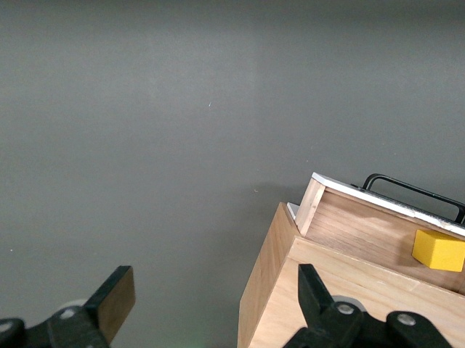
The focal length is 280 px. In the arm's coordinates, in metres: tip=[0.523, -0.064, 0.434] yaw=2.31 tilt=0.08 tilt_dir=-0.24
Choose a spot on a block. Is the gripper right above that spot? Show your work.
Block: pixel (438, 250)
Where the gripper would land: (244, 178)
Error right in the picture ≈ 0.281 m
Error up in the picture ≈ -0.079 m
Picture right, in the arm's axes = (cos(yaw), sin(yaw)) = (cos(2.31), sin(2.31)) = (-0.674, 0.739)
Picture up, in the arm's axes = (-sin(yaw), cos(yaw)) = (-0.739, -0.674)
Move = error right × picture right + error up × picture up = 0.281 × (-0.674, 0.739) + (-0.079) × (-0.739, -0.674) = (-0.131, 0.261) m
Target = tip + move = (0.523, -0.064) + (-0.131, 0.261) = (0.392, 0.197) m
Distance to move = √((-0.131)² + 0.261²) = 0.292 m
Lined up (within 0.02 m)? 0.292 ≥ 0.02, so no
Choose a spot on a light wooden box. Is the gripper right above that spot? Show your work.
Light wooden box: pixel (356, 235)
Where the gripper would land: (244, 178)
Error right in the picture ≈ 0.188 m
Error up in the picture ≈ -0.076 m
Picture right, in the arm's axes = (cos(yaw), sin(yaw)) = (cos(2.31), sin(2.31)) = (-0.674, 0.739)
Picture up, in the arm's axes = (-sin(yaw), cos(yaw)) = (-0.739, -0.674)
Move = error right × picture right + error up × picture up = 0.188 × (-0.674, 0.739) + (-0.076) × (-0.739, -0.674) = (-0.071, 0.190) m
Target = tip + move = (0.523, -0.064) + (-0.071, 0.190) = (0.452, 0.126) m
Distance to move = √((-0.071)² + 0.190²) = 0.203 m
Lined up (within 0.02 m)? 0.203 ≥ 0.02, so no
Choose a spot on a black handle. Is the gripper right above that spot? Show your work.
Black handle: pixel (368, 183)
Where the gripper would land: (244, 178)
Error right in the picture ≈ 0.234 m
Error up in the picture ≈ -0.003 m
Picture right, in the arm's axes = (cos(yaw), sin(yaw)) = (cos(2.31), sin(2.31)) = (-0.674, 0.739)
Picture up, in the arm's axes = (-sin(yaw), cos(yaw)) = (-0.739, -0.674)
Move = error right × picture right + error up × picture up = 0.234 × (-0.674, 0.739) + (-0.003) × (-0.739, -0.674) = (-0.155, 0.175) m
Target = tip + move = (0.523, -0.064) + (-0.155, 0.175) = (0.368, 0.111) m
Distance to move = √((-0.155)² + 0.175²) = 0.234 m
Lined up (within 0.02 m)? 0.234 ≥ 0.02, so no
